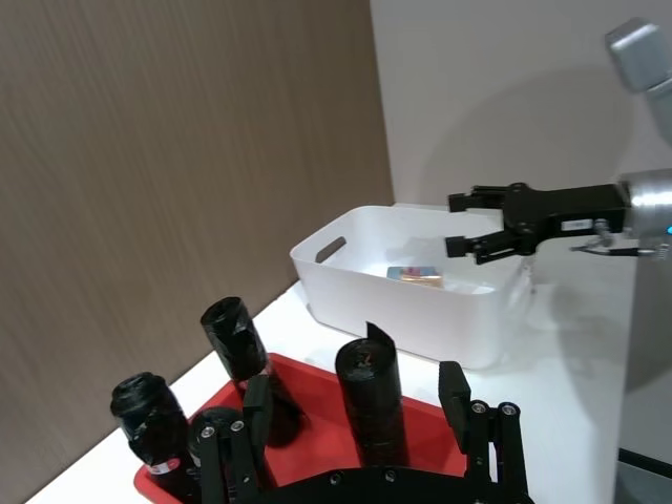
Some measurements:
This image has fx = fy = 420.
Can you tell how far the surface at (47, 306) is from the camera?
1) 42.1 cm
2) 84.8 cm
3) 20.9 cm
1) 42.1 cm
Can you tell how far the surface at (434, 374) is from the camera?
1) 95.0 cm
2) 49.2 cm
3) 25.5 cm
4) 13.2 cm
2) 49.2 cm
Can you tell how far the surface at (45, 80) is from the camera?
1) 101.4 cm
2) 63.6 cm
3) 39.9 cm
3) 39.9 cm
Can you tell how far the surface at (240, 328) is from the camera?
1) 36.6 cm
2) 16.7 cm
3) 80.5 cm
4) 177.1 cm
1) 36.6 cm
Can you tell how far the surface at (518, 258) is from the camera?
1) 58.2 cm
2) 27.8 cm
1) 58.2 cm
Can you tell how far the surface at (200, 370) is from the camera?
1) 57.2 cm
2) 29.1 cm
1) 57.2 cm
Tell me how far into the scene the surface at (551, 396) sits, measured from the camera.
1) 42.5 cm
2) 78.0 cm
1) 42.5 cm
